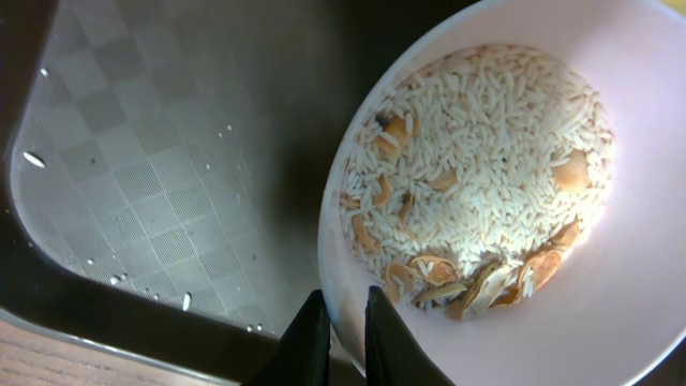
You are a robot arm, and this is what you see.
Q1. How far is the brown tray at (140, 161) from where the picture was taken? Roughly is fine.
A1. 11 centimetres.

Q2. Straight-line distance, the white bowl at (600, 321) to the brown tray at (140, 161)? Roughly is fine.
A2. 17 centimetres.

Q3. How far is point (564, 130) away from point (33, 72)? Roughly is fine.
A3. 17 centimetres.

Q4. What's the straight distance from point (86, 188) over to point (361, 167)? Roughly is fine.
A4. 9 centimetres.

Q5. Depth reading at the white bowl at (600, 321)? Roughly is fine.
A5. 13 centimetres.

Q6. Quick one: depth of point (361, 167)? Roughly is fine.
A6. 11 centimetres.

Q7. How distant is point (436, 253) from point (73, 335)? Roughly is fine.
A7. 13 centimetres.

